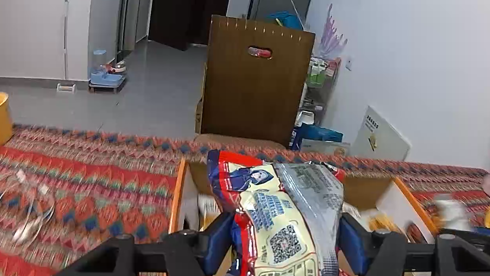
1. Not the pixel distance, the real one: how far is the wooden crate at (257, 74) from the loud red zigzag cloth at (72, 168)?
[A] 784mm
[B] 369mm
[A]
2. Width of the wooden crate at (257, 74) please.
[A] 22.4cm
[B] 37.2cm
[B]
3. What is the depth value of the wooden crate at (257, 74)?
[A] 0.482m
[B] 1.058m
[B]
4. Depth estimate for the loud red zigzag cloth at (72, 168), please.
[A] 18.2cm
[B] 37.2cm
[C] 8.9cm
[B]
